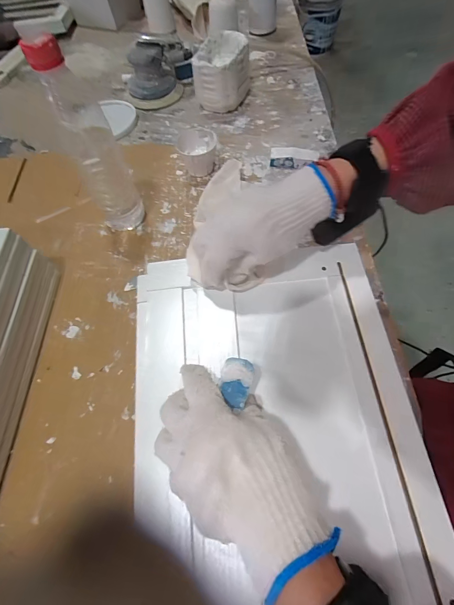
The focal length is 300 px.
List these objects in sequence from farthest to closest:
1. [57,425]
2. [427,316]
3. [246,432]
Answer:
[427,316] > [57,425] > [246,432]

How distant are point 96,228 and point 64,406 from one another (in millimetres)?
256

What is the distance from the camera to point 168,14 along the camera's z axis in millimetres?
720

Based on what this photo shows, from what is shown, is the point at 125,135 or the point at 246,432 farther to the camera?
the point at 125,135

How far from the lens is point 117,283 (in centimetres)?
40.6

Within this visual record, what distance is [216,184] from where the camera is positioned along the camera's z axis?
17.69 inches

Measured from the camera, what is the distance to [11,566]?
0.267 m

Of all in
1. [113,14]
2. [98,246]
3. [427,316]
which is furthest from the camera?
[427,316]

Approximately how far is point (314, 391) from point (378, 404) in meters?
0.053

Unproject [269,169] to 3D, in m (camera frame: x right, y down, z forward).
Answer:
(0.068, -0.214, 0.487)

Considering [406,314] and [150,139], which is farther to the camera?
[406,314]

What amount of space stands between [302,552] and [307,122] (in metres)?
0.611

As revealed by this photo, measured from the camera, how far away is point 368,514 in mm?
227

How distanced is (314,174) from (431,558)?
0.969 ft

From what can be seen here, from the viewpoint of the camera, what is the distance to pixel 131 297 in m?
0.393

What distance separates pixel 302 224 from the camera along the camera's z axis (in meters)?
0.256

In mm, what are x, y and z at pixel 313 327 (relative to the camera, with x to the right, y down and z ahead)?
(85, 25, 298)

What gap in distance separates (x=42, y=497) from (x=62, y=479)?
22 millimetres

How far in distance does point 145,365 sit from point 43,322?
0.576ft

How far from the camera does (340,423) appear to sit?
0.255m

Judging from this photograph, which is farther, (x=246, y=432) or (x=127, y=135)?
(x=127, y=135)

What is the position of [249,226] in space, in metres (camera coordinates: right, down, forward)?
(0.019, -0.063, 0.250)

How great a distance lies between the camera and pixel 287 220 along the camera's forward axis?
25.0 centimetres
